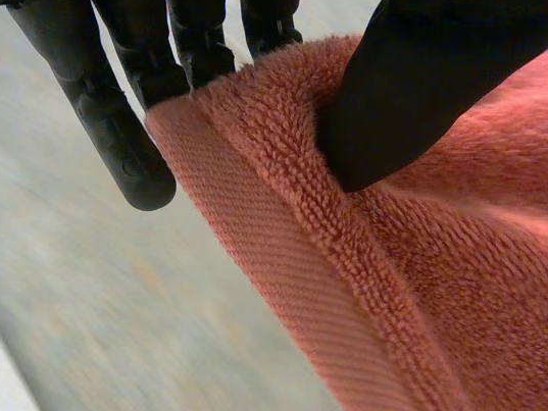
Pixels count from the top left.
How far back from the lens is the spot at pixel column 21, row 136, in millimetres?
658 mm
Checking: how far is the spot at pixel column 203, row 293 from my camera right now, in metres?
0.560 m
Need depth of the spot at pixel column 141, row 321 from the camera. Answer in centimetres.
55.5 cm
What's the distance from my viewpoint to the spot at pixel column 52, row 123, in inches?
25.9 in
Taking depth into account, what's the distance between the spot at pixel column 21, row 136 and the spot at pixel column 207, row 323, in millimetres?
454 mm
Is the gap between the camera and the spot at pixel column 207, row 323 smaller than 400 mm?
Nope
